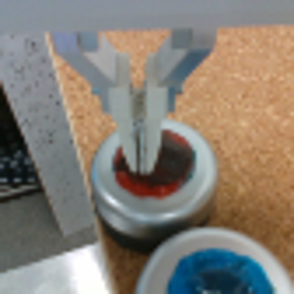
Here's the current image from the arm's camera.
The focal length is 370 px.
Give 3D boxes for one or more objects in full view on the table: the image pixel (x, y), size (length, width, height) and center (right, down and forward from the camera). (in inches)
- silver metal jar: [152, 218]; [2.6, 2.3, 1.5]; [0.2, 1.0, 8.0] in

